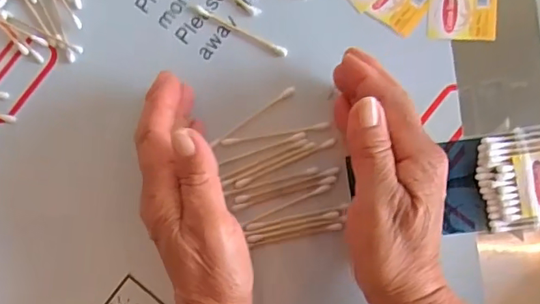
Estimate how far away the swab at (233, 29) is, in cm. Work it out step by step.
Endpoints: (189, 6), (287, 55)
Actual size ≈ 7.5 cm
Apparent size = sqrt((287 - 189)^2 + (55 - 6)^2) = 110 px
Focal length ≈ 500 px
Depth = focal length * actual size / apparent size = 500 * 7.5 / 110 = 34.1 cm
